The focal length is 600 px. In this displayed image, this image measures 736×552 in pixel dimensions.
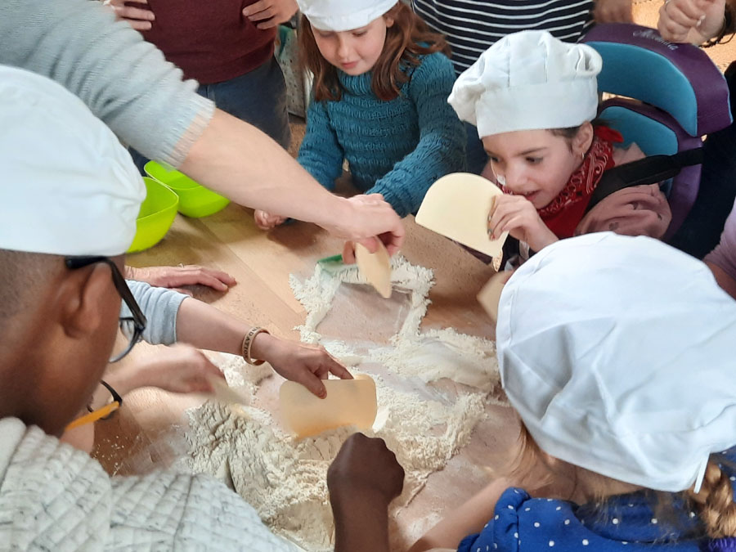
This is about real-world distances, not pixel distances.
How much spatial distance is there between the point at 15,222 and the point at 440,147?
101cm

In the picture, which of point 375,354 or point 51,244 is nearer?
point 51,244

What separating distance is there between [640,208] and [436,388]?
0.51 metres

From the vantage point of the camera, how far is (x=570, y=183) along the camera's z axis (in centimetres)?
116

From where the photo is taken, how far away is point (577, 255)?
1.95ft

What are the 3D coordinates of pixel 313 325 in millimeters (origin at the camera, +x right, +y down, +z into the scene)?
(-99, 89, 1087)

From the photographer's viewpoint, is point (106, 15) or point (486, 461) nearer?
point (106, 15)

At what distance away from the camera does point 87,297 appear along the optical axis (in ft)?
1.63

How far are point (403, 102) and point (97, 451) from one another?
3.25 ft

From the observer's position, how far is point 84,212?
487 mm

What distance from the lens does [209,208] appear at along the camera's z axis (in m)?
1.38

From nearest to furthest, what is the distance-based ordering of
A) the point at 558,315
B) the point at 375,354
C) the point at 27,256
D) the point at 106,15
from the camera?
the point at 27,256
the point at 558,315
the point at 106,15
the point at 375,354

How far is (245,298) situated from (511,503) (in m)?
0.68

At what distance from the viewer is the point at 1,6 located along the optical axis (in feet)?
2.18

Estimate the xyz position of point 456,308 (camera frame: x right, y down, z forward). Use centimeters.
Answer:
(16, 6, 110)

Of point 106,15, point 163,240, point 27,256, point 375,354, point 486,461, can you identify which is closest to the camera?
point 27,256

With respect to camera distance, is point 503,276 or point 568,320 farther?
point 503,276

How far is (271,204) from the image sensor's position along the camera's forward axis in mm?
847

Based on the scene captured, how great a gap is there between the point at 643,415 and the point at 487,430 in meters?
0.38

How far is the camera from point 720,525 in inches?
21.2

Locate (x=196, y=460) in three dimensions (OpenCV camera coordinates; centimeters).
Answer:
(-25, 27, 87)

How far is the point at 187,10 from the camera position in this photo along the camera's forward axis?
137 centimetres

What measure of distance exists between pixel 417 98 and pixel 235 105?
477 mm
